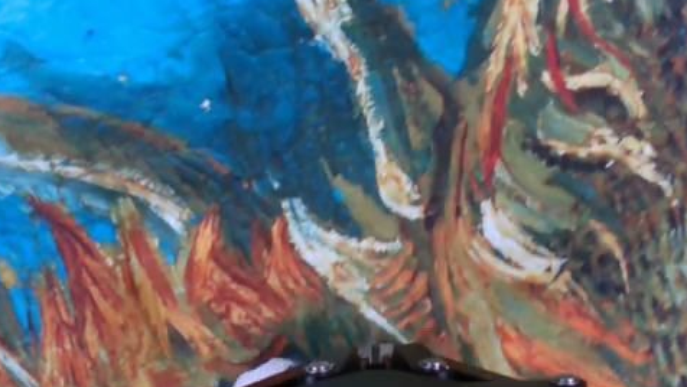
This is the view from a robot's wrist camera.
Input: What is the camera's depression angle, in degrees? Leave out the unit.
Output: 83
